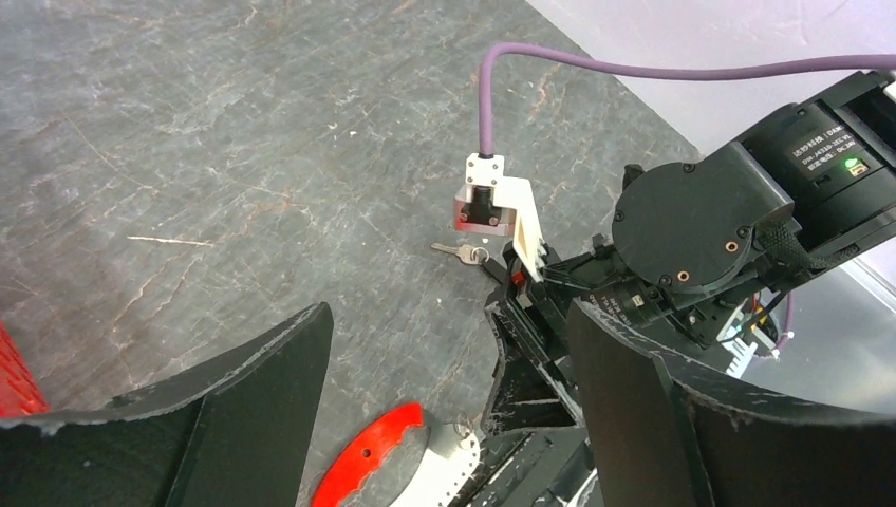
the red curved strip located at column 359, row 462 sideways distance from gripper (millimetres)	left by 74
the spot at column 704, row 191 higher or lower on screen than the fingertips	higher
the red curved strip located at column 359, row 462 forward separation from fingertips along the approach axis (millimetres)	22
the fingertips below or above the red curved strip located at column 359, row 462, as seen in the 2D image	above
